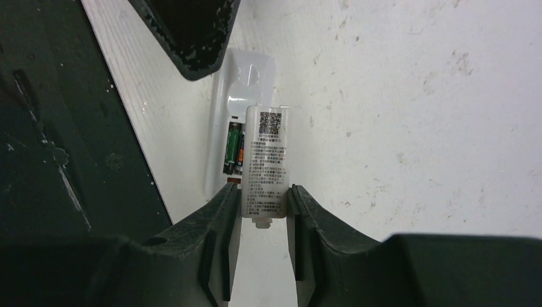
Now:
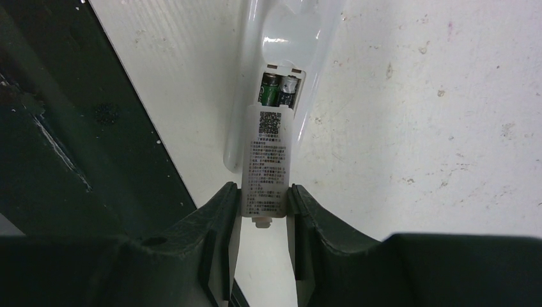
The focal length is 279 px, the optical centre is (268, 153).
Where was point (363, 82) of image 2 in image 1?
[296, 129]
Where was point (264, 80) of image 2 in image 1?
[230, 127]
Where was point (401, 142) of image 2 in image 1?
[332, 171]
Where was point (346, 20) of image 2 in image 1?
[278, 92]
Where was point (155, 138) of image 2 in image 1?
[150, 180]
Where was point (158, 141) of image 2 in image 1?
[152, 182]
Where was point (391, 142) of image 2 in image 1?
[325, 172]
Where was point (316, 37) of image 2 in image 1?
[260, 99]
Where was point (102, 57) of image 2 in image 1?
[119, 120]
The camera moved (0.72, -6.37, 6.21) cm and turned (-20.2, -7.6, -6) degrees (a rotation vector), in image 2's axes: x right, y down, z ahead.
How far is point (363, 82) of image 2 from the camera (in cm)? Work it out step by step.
Match in image 1: (296, 129)
Lens distortion: small
Without the rotation = (296, 129) rotated by (20.2, 7.6, 6) degrees = (348, 26)
Shift in y = 26 - 82 = -56 px
Pixels from centre = 26 - 153 = -127 px
Depth = (focal length * move down - pixels from centre * move ahead) / shift = (279 * (-6.37) - (-127) * 6.21) / (-56) = (-1777.23 - (-788.67)) / (-56) = -988.56 / (-56) = 17.7 cm
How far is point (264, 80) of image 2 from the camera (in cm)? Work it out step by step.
Match in image 1: (230, 127)
Lens distortion: small
Without the rotation = (230, 127) rotated by (20.2, 7.6, 6) degrees = (274, 18)
Shift in y = 18 - 80 = -62 px
Pixels from centre = 18 - 153 = -135 px
Depth = (focal length * move down - pixels from centre * move ahead) / shift = (279 * (-6.37) - (-135) * 6.21) / (-62) = (-1777.23 - (-838.35)) / (-62) = -938.88 / (-62) = 15.1 cm
